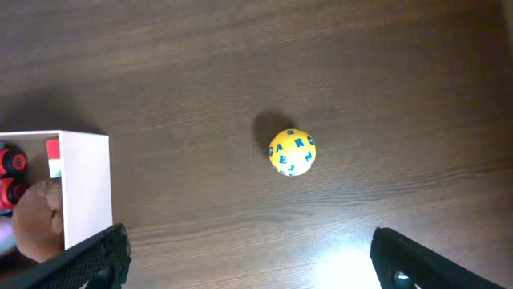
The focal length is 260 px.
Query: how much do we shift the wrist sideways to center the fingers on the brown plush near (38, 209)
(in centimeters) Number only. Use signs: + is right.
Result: -27.3
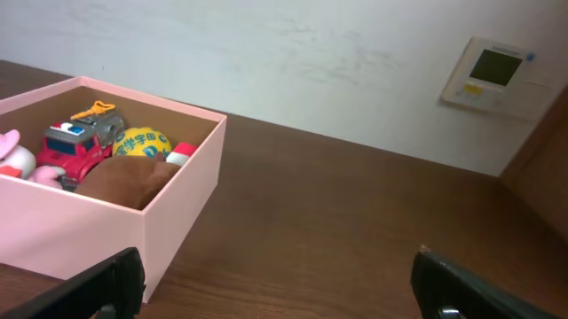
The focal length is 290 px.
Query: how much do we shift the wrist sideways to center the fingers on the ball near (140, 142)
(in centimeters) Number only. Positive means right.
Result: -16.1
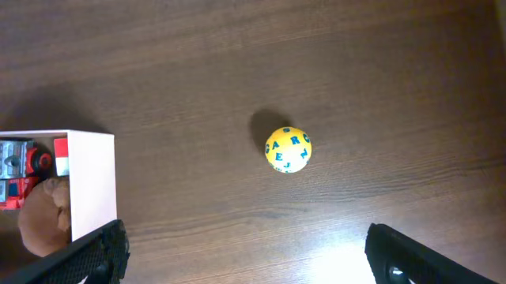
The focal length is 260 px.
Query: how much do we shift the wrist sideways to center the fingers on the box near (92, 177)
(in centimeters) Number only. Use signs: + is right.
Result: -21.1
